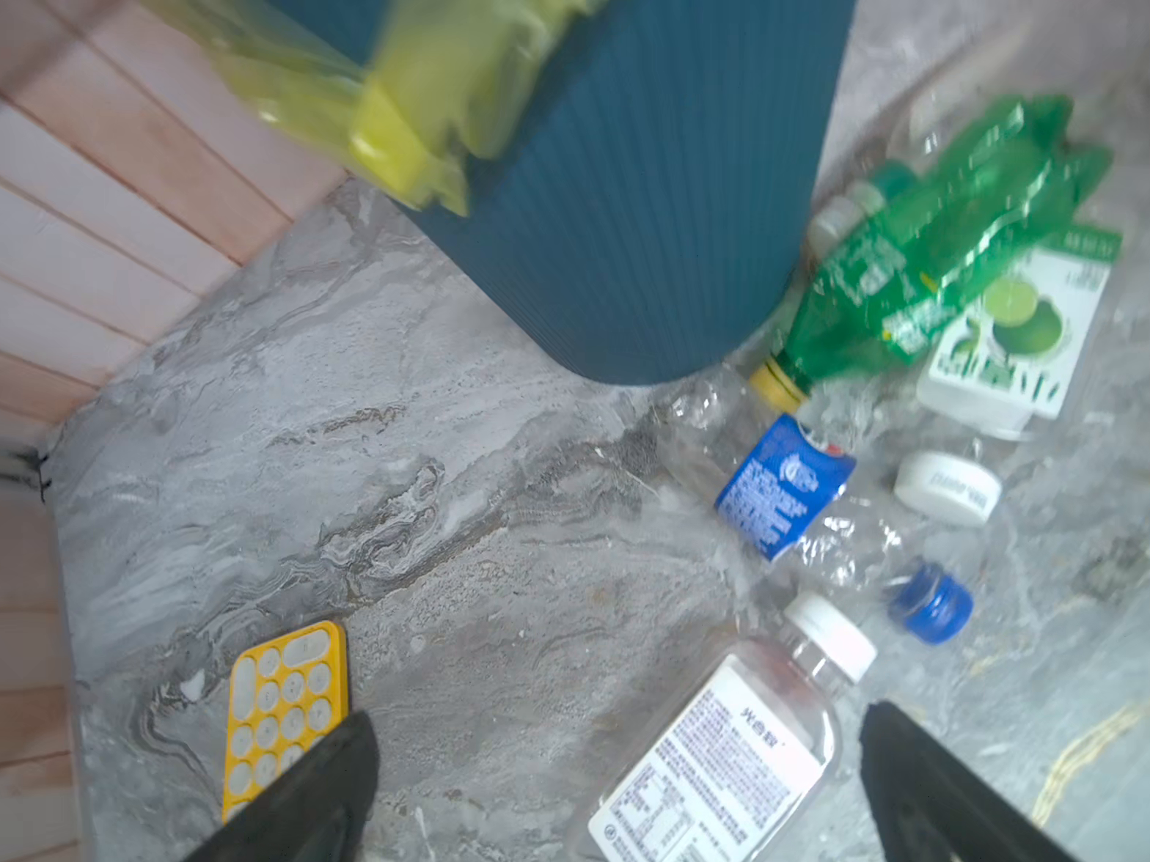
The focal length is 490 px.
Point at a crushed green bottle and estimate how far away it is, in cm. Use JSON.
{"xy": [1007, 185], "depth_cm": 20.4}
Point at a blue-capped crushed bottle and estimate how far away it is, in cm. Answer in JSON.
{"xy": [782, 484], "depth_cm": 23.1}
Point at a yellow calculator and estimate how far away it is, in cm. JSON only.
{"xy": [287, 706], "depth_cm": 30.7}
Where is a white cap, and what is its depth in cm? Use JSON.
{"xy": [811, 612], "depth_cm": 22.0}
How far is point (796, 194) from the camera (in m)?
0.221
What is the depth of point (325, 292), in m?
0.414
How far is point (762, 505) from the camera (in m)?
0.236
